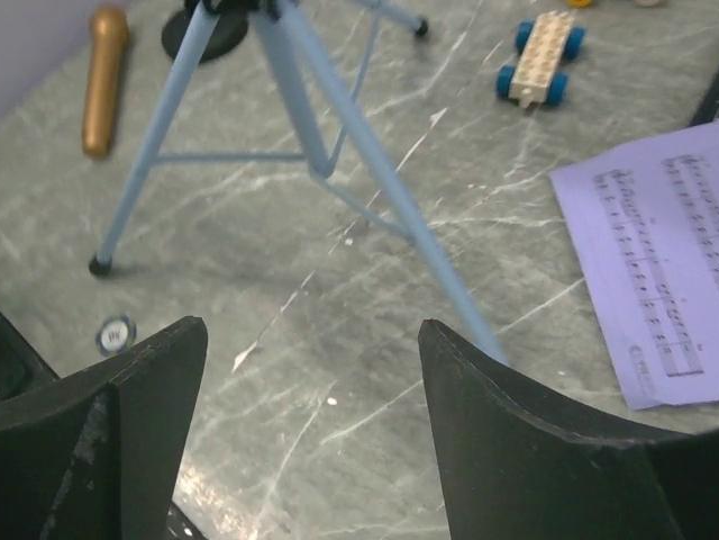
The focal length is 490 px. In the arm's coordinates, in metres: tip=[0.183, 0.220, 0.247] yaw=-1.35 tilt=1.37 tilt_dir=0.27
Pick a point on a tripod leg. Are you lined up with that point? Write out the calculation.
Tripod leg: pixel (201, 27)
Spot straight below the gripper: (396, 445)
Gap right in the picture ≈ -0.078 m
Gap up in the picture ≈ 0.206 m
Picture right, in the arm's axes = (cos(yaw), sin(yaw)) = (cos(-1.35), sin(-1.35)) = (0.219, -0.976)
Picture up, in the arm's axes = (-sin(yaw), cos(yaw)) = (0.976, 0.219)
Move = gap right × picture right + gap up × picture up = -0.078 × (0.219, -0.976) + 0.206 × (0.976, 0.219) = (0.184, 0.121) m
Target = tip + move = (0.183, 0.220) + (0.184, 0.121) = (0.367, 0.341) m
Length of the move = √(0.184² + 0.121²) = 0.220 m
Lined up (within 0.02 m)? 0.220 ≥ 0.02, so no
